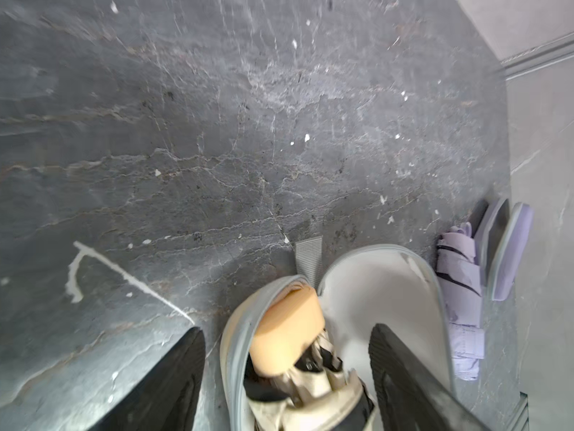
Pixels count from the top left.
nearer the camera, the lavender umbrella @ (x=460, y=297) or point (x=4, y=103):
Point (x=4, y=103).
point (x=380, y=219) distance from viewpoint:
24.9 centimeters.
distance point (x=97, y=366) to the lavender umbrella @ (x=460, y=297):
34.2 centimeters.
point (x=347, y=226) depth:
21.9 centimeters.
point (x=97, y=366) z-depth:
11.5 centimeters.
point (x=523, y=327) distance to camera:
56.9 centimeters.
